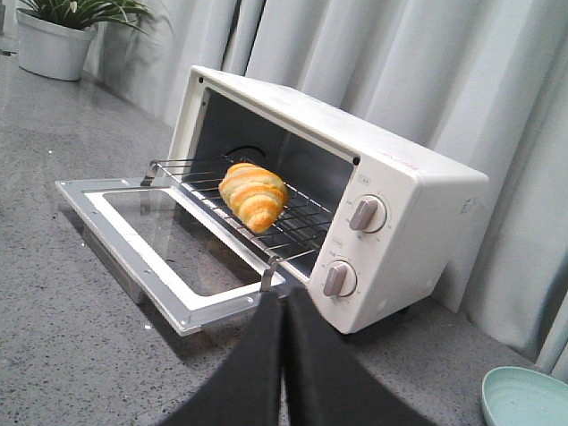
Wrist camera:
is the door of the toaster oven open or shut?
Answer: it's open
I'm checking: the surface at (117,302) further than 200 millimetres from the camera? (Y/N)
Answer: Y
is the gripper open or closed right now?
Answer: i can't tell, since there's only a dark blur at the bottom and no clear view of the gripper's fingers.
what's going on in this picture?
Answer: a white toaster oven with a croissant on its rack sits on a speckled grey surface, with a potted plant and a pale grey curtain behind it and part of a pale green dish at the right.
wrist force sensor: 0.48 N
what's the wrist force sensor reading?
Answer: it's reading 0.48 N.
